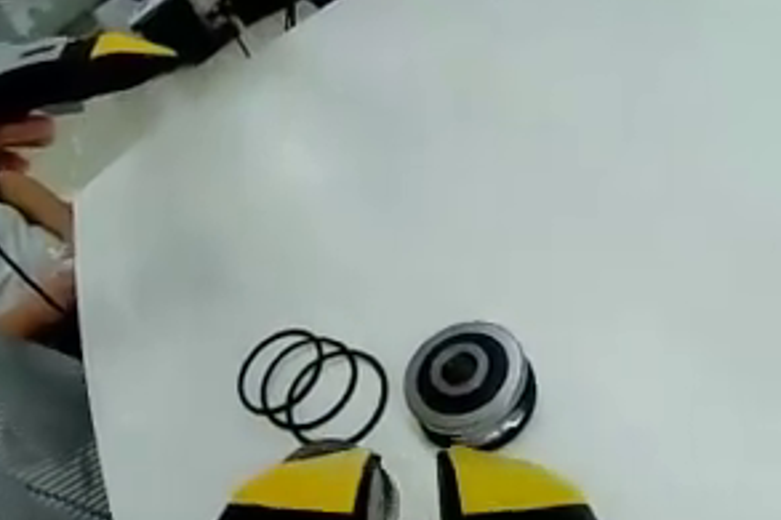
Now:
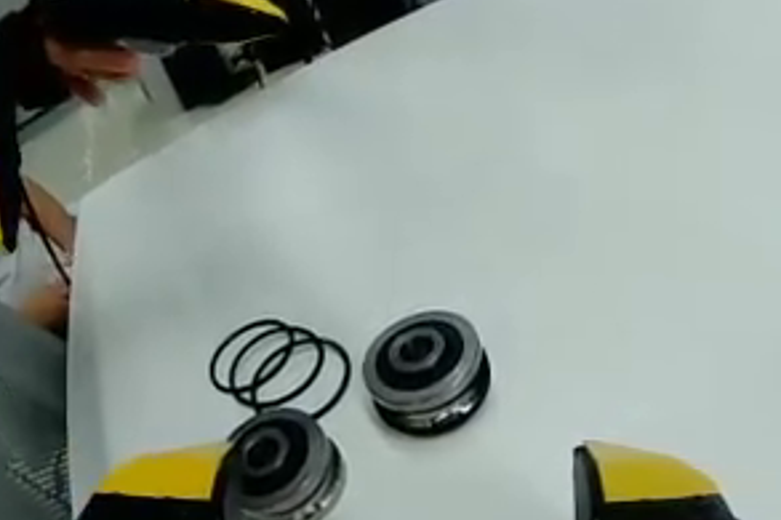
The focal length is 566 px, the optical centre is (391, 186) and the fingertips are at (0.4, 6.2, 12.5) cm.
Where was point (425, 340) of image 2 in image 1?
[467, 357]
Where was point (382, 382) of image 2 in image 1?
[426, 405]
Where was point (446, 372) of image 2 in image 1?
[493, 392]
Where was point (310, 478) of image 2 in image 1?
[374, 501]
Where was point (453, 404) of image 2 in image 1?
[504, 422]
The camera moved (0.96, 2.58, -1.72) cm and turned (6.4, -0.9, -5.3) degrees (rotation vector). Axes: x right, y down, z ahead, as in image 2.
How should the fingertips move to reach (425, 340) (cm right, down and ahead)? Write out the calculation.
In image 1: (467, 357)
Lens distortion: small
Without the rotation = (467, 357) rotated by (-6.4, 0.9, 5.3) degrees = (460, 436)
Parallax in y = 436 - 340 = 96 px
Pixels from centre = 436 - 186 = 250 px
Depth = (focal length * move down - pixels from centre * move ahead) / parallax = (566 * 2.58 - 250 * (-1.72)) / 96 = (1460.28 - (-430)) / 96 = 1890.28 / 96 = 19.7 cm
Right of the camera = (x - centre x) * depth / focal length = (425 - 391) * 19.7 / 566 = 1.2 cm
Down from the camera = (y - centre y) * depth / focal length = (340 - 186) * 19.7 / 566 = 5.4 cm
From the fingertips = (right, down, depth) - fingertips = (1.2, 5.4, 19.7) - (0.4, 6.2, 12.5) = (0.8, -0.8, 7.2) cm
Between the fingers? no
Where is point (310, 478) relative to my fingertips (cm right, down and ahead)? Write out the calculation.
In image 1: (374, 501)
Lens distortion: too large to triangulate
Depth ≈ 15.7 cm
Right of the camera ≈ -2.5 cm
Down from the camera ≈ 9.0 cm
From the fingertips = (right, down, depth) - fingertips = (-2.5, 9.0, 15.7) - (0.4, 6.2, 12.5) = (-2.9, 2.8, 3.2) cm
Between the fingers? no
